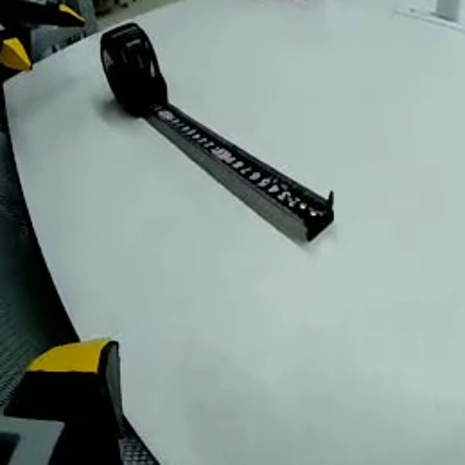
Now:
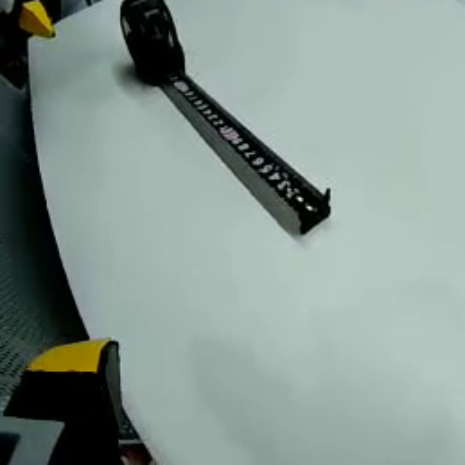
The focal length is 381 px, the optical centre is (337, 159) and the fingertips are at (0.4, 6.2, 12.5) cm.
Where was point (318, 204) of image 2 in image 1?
[322, 210]
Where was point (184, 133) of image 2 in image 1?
[173, 158]
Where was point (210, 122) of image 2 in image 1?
[201, 145]
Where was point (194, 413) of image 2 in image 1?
[205, 425]
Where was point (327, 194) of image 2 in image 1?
[330, 200]
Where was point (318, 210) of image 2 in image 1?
[323, 216]
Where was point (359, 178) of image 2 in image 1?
[356, 186]
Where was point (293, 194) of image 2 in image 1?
[295, 203]
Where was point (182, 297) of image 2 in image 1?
[185, 310]
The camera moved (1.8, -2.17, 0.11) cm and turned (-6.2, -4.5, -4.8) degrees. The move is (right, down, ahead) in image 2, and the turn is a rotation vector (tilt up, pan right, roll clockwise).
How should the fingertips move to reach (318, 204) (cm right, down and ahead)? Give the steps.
Match in image 1: (322, 210)
Lens distortion: small
Corrected for the turn = (322, 210) rotated by (6.2, 4.5, 4.8) degrees = (349, 168)
Disparity in y = 168 - 204 = -36 px
Pixels from centre = 168 - 159 = 9 px
Depth = (focal length * move down - pixels from centre * move ahead) / disparity = (381 * (-2.17) - 9 * 0.11) / (-36) = (-826.77 - 0.99) / (-36) = -827.76 / (-36) = 23.0 cm
Right of the camera = (x - centre x) * depth / focal length = (318 - 337) * 23.0 / 381 = -1.1 cm
Down from the camera = (y - centre y) * depth / focal length = (204 - 159) * 23.0 / 381 = 2.7 cm
Offset = (right, down, depth) - fingertips = (-1.1, 2.7, 23.0) - (0.4, 6.2, 12.5) = (-1.5, -3.5, 10.5) cm
Would the fingertips close on that exact spot? no
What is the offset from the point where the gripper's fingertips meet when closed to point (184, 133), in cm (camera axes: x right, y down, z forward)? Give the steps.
Match in image 1: (173, 158)
Lens distortion: significant, but it mostly cancels in the depth
Corrected for the turn = (173, 158) rotated by (6.2, 4.5, 4.8) degrees = (209, 105)
Disparity in y = 105 - 133 = -28 px
Pixels from centre = 105 - 159 = -54 px
Depth = (focal length * move down - pixels from centre * move ahead) / disparity = (381 * (-2.17) - (-54) * 0.11) / (-28) = (-826.77 - (-5.94)) / (-28) = -820.83 / (-28) = 29.3 cm
Right of the camera ~ -12.5 cm
Down from the camera ~ -2.1 cm
Offset = (right, down, depth) - fingertips = (-12.5, -2.1, 29.3) - (0.4, 6.2, 12.5) = (-12.9, -8.3, 16.8) cm
Would the fingertips close on that exact spot? no
